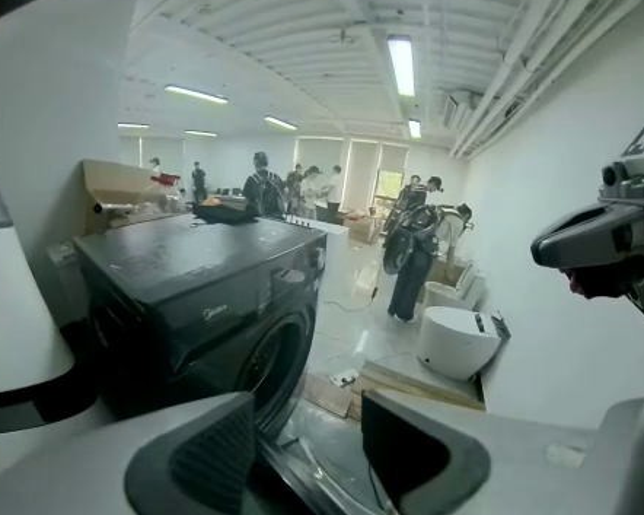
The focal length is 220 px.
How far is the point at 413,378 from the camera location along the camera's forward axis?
1.433 m

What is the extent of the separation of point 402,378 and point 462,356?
0.521m

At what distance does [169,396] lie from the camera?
0.266m

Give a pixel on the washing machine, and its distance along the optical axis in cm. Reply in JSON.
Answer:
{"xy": [210, 310], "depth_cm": 31.1}

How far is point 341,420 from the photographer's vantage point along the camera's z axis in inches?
35.27

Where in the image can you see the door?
(327, 485)

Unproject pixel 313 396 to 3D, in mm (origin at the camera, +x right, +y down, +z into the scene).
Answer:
(-34, 709, 992)

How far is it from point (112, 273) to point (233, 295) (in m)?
0.214

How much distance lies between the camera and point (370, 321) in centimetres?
218.9

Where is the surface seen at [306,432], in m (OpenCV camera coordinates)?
(-0.060, 0.790, 0.811)

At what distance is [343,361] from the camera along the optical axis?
1.597 metres

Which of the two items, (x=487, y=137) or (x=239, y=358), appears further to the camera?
(x=487, y=137)

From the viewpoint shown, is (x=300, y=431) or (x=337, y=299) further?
(x=337, y=299)

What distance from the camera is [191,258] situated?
0.374 m

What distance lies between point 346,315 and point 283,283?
184.8 cm

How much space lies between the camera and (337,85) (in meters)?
2.926

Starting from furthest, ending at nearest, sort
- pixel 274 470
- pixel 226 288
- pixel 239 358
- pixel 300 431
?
1. pixel 300 431
2. pixel 239 358
3. pixel 226 288
4. pixel 274 470

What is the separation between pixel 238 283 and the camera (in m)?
0.358

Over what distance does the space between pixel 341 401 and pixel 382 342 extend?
1028mm
